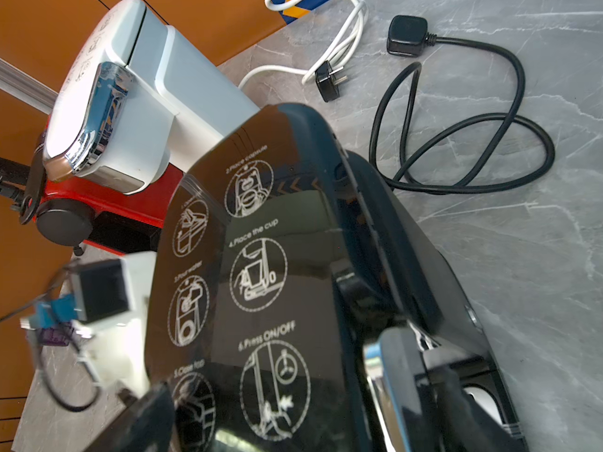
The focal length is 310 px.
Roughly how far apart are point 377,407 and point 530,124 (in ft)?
1.054

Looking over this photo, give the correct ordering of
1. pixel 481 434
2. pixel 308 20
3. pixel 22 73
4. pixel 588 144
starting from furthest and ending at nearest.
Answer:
pixel 22 73
pixel 308 20
pixel 588 144
pixel 481 434

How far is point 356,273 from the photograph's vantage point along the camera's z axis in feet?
0.282

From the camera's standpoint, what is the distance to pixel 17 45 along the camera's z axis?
67.4cm

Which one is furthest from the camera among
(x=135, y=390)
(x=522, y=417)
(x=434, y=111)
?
(x=434, y=111)

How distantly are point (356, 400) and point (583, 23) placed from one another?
41.8 cm

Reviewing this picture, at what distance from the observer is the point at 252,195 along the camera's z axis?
11.6cm

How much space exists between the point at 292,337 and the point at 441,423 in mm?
43

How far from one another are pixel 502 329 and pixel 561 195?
11.9cm

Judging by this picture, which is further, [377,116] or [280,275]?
[377,116]

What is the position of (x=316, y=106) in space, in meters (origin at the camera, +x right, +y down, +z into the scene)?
(0.023, -0.169, 0.469)

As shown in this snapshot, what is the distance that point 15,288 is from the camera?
68.8 centimetres

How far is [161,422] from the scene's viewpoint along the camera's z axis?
0.287ft

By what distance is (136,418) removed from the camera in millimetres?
78

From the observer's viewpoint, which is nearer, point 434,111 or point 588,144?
point 588,144

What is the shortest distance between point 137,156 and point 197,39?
17.69 inches

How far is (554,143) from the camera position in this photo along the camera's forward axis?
28.4 centimetres

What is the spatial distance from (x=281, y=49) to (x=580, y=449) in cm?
61.3

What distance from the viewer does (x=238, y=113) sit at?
0.429 meters

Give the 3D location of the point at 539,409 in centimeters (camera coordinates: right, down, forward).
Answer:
(17.8, 12.7, 23.3)

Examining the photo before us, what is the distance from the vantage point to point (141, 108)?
319mm

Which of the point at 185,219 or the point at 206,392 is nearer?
the point at 206,392

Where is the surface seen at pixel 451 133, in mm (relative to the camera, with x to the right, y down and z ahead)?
(158, -92, 326)
